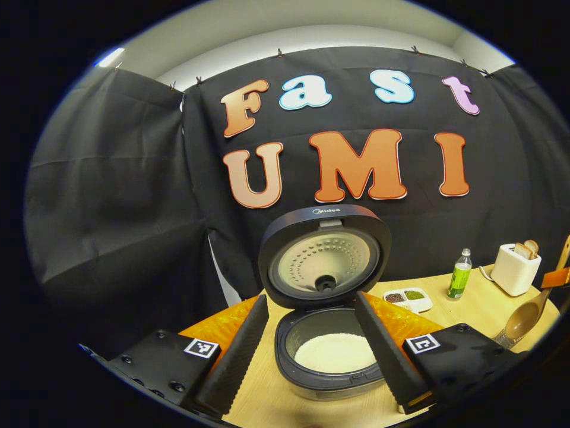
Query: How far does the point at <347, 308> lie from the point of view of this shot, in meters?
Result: 0.354 meters
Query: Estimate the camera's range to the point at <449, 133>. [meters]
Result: 0.492 meters
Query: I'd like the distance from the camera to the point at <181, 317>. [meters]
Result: 0.703 meters
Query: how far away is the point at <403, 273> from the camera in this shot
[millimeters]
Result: 674 millimeters
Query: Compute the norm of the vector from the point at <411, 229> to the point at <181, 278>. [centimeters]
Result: 105.7 centimeters
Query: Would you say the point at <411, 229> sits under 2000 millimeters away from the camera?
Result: yes
